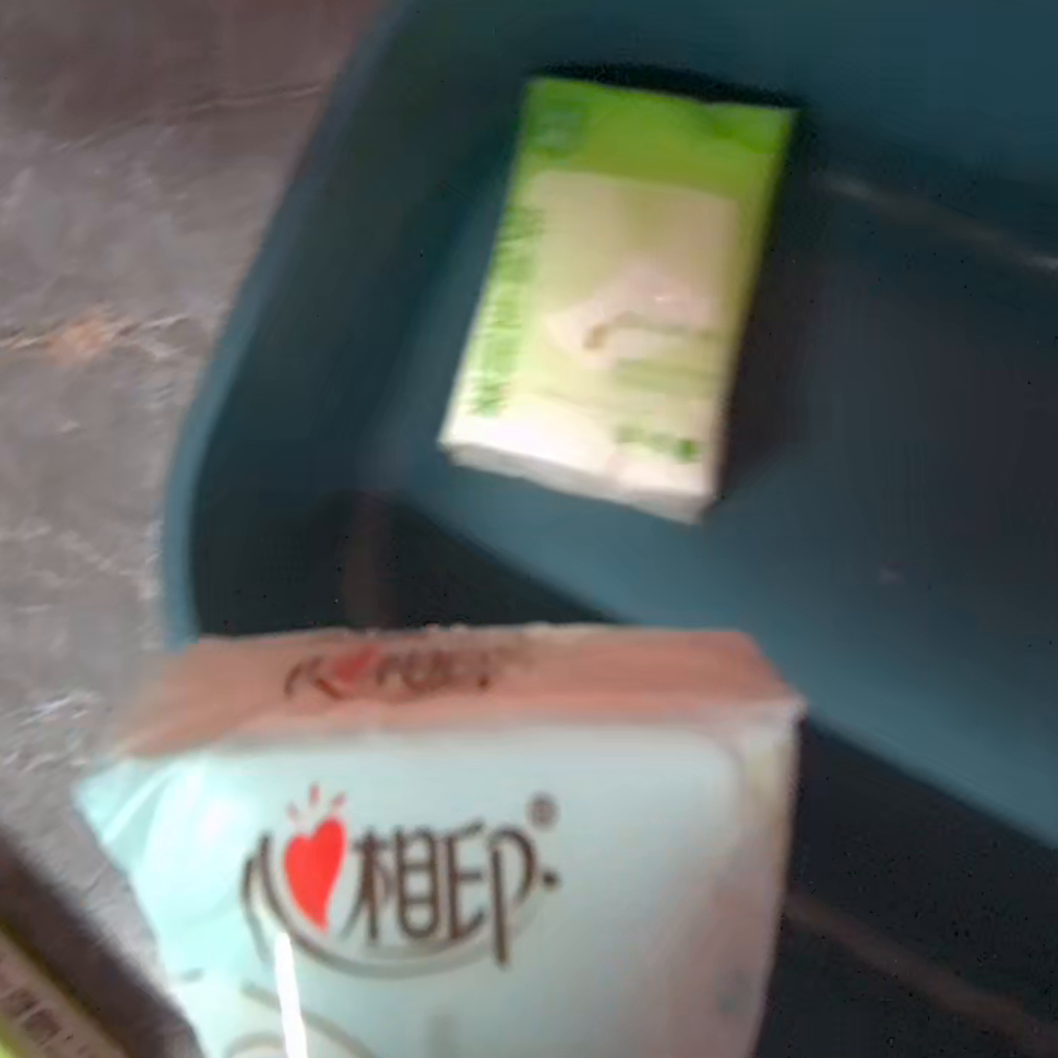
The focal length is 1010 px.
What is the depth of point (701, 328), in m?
0.188
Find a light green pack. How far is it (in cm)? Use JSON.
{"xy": [641, 184], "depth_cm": 19.3}
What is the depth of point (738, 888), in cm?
6.8
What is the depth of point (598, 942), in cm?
6.7
